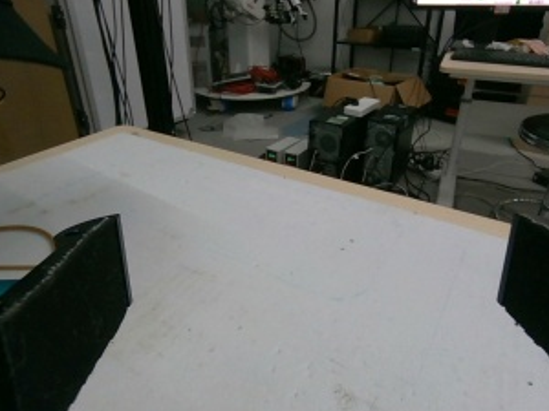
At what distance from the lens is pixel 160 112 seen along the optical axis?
145.0 centimetres

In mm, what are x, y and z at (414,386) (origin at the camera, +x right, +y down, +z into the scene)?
(106, 138, 301)

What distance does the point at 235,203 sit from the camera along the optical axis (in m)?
0.546

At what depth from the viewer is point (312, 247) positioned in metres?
0.457

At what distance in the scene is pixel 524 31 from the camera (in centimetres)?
205.5

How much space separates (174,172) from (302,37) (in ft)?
10.373

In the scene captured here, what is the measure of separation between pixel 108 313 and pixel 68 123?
203.2 centimetres

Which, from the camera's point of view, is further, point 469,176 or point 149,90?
point 469,176

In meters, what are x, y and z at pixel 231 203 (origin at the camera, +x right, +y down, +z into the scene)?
(-0.059, -0.003, 0.546)

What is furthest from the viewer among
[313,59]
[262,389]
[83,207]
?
[313,59]

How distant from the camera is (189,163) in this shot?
0.665 metres

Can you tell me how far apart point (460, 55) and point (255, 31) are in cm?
200.4

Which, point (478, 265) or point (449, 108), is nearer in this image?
point (478, 265)

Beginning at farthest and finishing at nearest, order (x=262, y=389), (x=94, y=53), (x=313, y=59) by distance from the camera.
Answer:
(x=313, y=59) → (x=94, y=53) → (x=262, y=389)

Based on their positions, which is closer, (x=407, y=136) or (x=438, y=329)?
(x=438, y=329)

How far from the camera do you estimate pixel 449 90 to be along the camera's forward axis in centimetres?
271.8

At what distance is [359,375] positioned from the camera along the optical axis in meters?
0.310

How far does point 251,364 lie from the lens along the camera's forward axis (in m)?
0.319

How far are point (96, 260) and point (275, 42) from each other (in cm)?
383.2

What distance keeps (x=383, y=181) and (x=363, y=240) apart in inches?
58.93

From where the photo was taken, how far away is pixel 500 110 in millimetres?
2316

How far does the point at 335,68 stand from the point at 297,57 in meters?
0.378

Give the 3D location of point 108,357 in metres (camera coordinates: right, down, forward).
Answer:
(-0.137, 0.125, 0.325)
